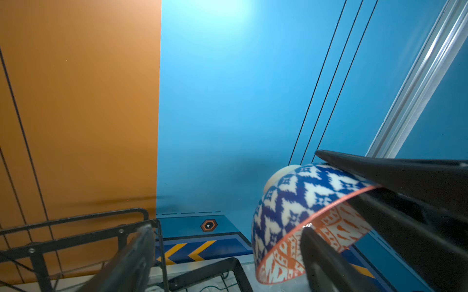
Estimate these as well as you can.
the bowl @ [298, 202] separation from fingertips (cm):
4.7
